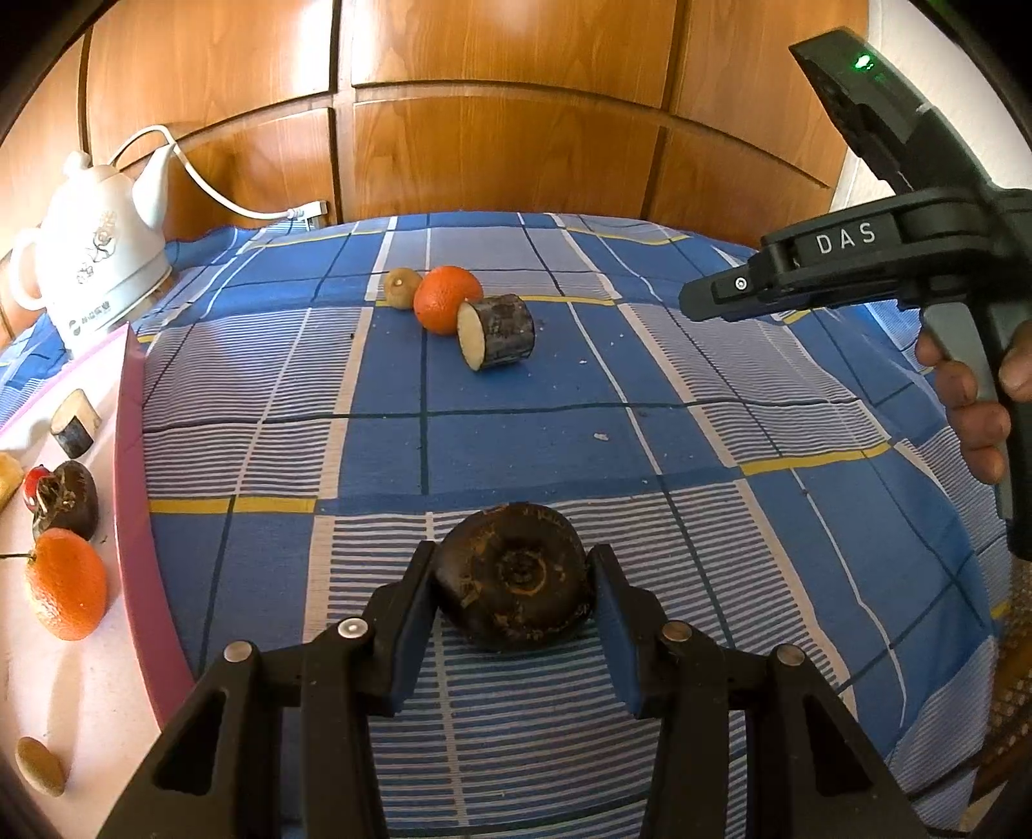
The true width of the dark fruit at <510, 569> is 1.6 inches.
In this photo, of the small brown round fruit at <403, 281> and the blue checked cloth at <772, 473>, the one closer to the camera is the blue checked cloth.
Straight-line distance, the dark fruit at <510, 569> to the blue checked cloth at <772, 473>: 5.6 inches.
Along the camera's viewing axis, the dark fruit at <510, 569> is 3.9 inches out.
